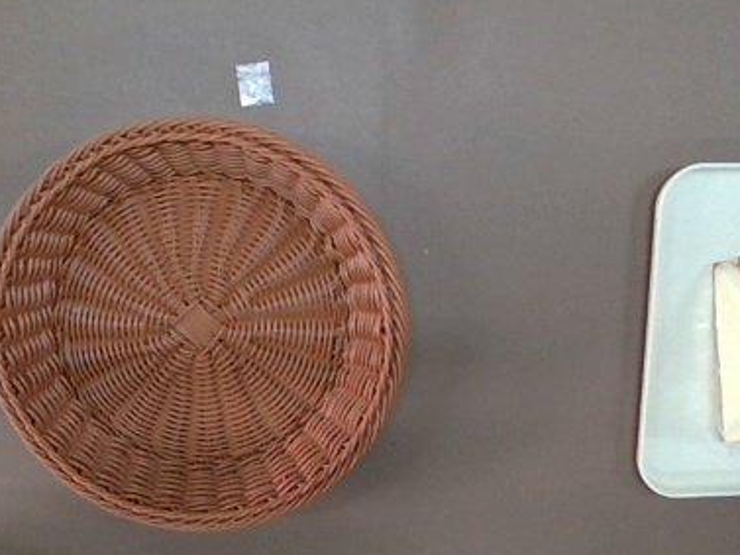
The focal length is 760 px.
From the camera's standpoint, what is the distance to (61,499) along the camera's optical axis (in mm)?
579

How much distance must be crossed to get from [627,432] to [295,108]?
14.39 inches

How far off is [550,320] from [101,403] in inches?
13.91

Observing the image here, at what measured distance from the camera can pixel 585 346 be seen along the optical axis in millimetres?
611

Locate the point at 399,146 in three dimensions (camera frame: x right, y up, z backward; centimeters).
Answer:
(2.1, 9.6, -57.9)

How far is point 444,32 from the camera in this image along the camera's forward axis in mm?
574

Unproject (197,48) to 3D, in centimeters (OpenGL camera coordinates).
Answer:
(-12.5, 16.5, -55.5)

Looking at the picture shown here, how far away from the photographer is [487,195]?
1.934 ft

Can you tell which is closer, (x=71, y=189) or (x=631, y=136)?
(x=71, y=189)

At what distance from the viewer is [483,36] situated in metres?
0.58

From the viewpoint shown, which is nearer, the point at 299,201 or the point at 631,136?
the point at 299,201

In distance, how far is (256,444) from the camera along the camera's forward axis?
1.894ft

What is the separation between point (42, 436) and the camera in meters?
0.52

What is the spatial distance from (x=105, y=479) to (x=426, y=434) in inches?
9.85

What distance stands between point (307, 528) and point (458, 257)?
0.814ft

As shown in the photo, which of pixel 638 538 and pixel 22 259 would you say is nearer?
pixel 22 259

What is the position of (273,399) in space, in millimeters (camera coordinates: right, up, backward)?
(-74, -94, -576)

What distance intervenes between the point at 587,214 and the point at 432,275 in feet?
0.41

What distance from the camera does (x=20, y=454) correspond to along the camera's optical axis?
57.2 cm

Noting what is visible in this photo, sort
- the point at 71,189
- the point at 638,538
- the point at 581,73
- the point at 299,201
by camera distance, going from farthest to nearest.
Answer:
the point at 638,538 → the point at 581,73 → the point at 299,201 → the point at 71,189

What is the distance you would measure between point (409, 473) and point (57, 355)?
11.37 inches

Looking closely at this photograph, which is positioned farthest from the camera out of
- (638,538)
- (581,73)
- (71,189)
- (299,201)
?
(638,538)

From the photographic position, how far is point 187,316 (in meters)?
0.56
